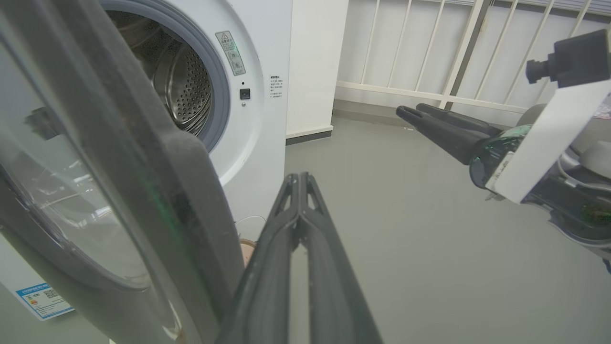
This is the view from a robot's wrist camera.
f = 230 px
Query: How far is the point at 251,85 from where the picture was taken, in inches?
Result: 20 inches
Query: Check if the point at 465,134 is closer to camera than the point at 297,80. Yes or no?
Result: yes
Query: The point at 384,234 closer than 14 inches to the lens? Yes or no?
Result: no
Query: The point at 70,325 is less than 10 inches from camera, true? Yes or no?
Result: no
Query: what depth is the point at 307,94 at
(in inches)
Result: 50 inches
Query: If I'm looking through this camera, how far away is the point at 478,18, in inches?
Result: 55 inches
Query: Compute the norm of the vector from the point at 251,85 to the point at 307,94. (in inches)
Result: 32 inches
